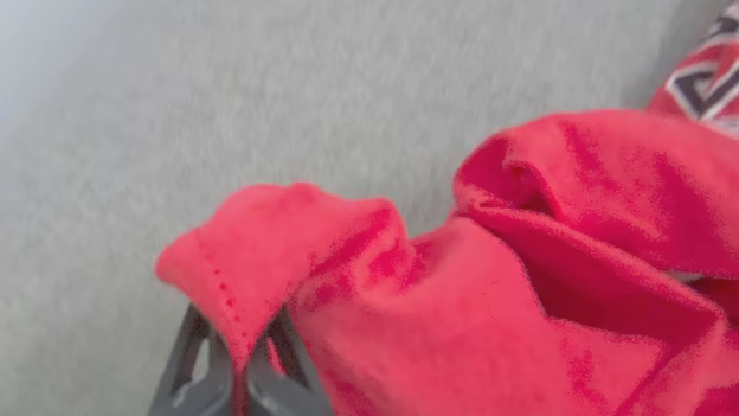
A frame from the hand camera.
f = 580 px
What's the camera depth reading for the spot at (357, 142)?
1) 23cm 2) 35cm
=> 1) 23cm
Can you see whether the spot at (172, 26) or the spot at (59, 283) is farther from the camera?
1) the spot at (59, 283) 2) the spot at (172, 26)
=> 2) the spot at (172, 26)
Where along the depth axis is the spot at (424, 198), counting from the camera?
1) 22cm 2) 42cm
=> 1) 22cm
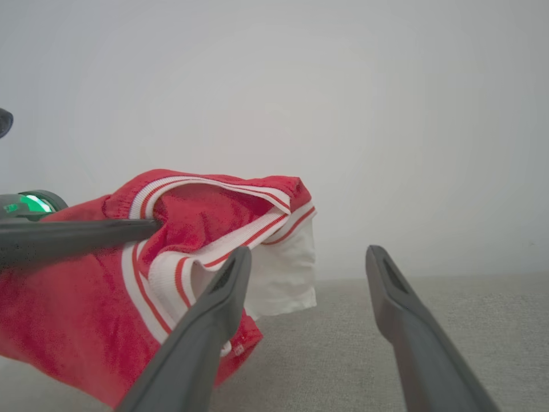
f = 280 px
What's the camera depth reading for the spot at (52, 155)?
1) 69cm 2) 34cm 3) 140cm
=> 1) 69cm
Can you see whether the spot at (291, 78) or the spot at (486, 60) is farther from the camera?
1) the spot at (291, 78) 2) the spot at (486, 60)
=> 1) the spot at (291, 78)
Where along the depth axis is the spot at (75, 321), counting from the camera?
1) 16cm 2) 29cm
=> 1) 16cm
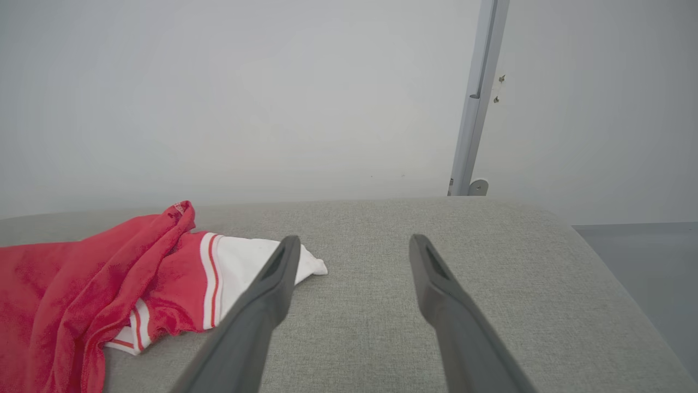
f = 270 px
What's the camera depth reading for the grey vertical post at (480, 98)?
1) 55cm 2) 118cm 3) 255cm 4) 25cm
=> 1) 55cm
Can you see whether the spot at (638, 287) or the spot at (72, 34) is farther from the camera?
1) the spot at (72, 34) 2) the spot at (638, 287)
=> 2) the spot at (638, 287)
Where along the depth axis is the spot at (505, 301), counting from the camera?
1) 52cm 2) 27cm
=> 2) 27cm
